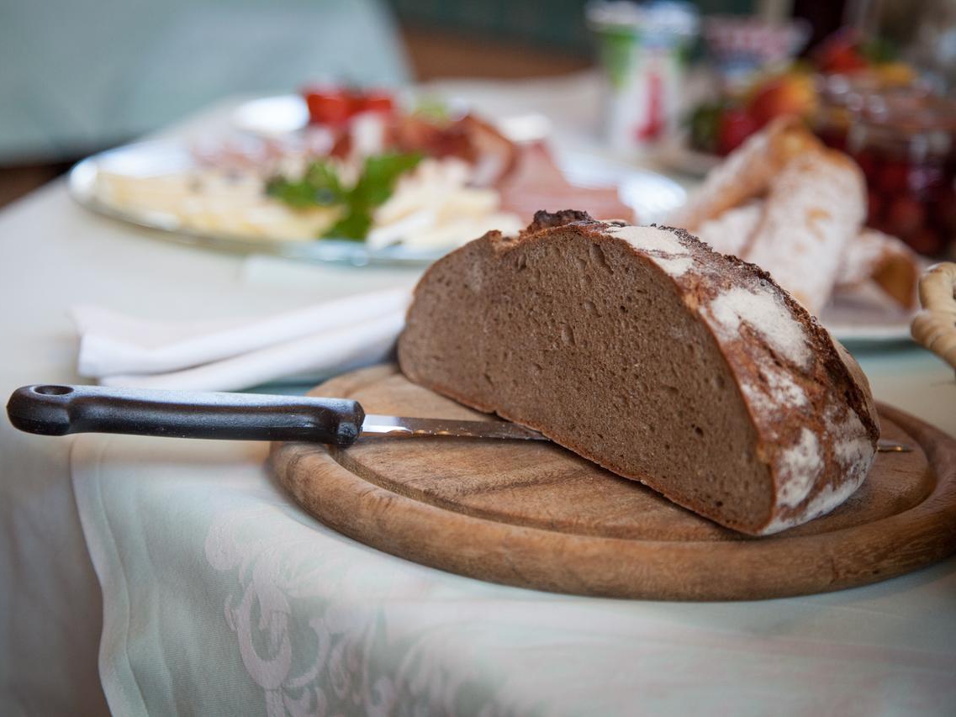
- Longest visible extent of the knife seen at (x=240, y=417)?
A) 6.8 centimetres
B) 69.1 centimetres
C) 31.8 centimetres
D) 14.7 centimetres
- C
